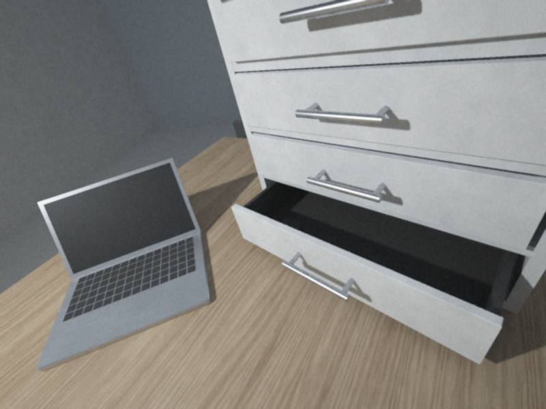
<question>Please tell me the depth of the spot at [80, 277] as seen from the camera.</question>
<answer>I'd estimate 597 mm.</answer>
<question>I want to know how far the laptop at [124, 259] is from the camera.</question>
<answer>Depth: 615 mm.</answer>
<question>Estimate how far from the lens the spot at [296, 238] is.</question>
<answer>Somewhere near 424 mm.</answer>
<question>How big is the depth gap between the spot at [150, 238] and the spot at [142, 311]?</question>
<answer>133 mm, approximately.</answer>
<question>how far is it the spot at [80, 277] to the laptop at [124, 259]</question>
<answer>~97 mm</answer>
